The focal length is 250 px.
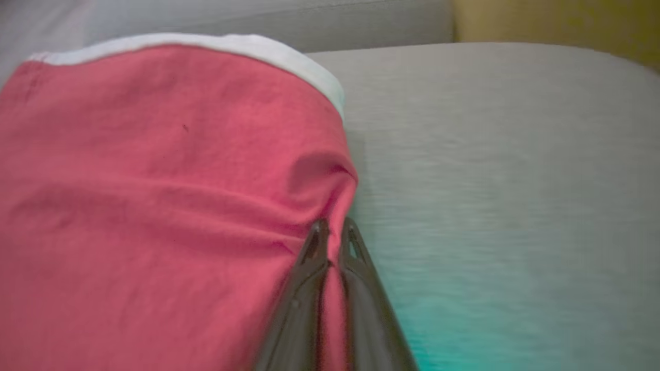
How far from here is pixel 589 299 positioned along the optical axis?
100 mm

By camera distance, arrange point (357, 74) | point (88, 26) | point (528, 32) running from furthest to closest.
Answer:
point (88, 26) > point (528, 32) > point (357, 74)

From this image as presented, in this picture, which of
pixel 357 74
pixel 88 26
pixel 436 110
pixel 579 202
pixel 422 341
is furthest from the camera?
pixel 88 26

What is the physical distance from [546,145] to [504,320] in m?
0.11

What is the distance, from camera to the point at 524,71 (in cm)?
18.9

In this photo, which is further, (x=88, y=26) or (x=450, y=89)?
(x=88, y=26)

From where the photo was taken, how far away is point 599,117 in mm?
156

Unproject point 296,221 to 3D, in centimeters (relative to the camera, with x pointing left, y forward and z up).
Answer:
(1.3, 10.0, -0.6)

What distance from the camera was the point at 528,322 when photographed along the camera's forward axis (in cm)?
9.6

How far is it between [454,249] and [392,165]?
5.3 cm

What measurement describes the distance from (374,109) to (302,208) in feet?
0.32

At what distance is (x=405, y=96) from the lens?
0.565 ft

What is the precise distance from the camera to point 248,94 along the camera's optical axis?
0.11 meters

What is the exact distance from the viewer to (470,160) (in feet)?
0.45

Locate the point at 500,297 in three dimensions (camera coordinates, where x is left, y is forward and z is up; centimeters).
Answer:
(-6.9, 10.1, -3.7)

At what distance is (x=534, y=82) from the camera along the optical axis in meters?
0.18

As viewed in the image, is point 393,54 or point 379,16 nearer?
point 393,54

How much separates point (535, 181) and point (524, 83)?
9.5cm

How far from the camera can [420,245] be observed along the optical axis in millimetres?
113

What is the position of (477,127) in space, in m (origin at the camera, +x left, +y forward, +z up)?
(-0.089, 0.152, 0.048)

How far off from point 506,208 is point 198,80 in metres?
0.15

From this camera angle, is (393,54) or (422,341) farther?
(393,54)

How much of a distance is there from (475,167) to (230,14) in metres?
0.36
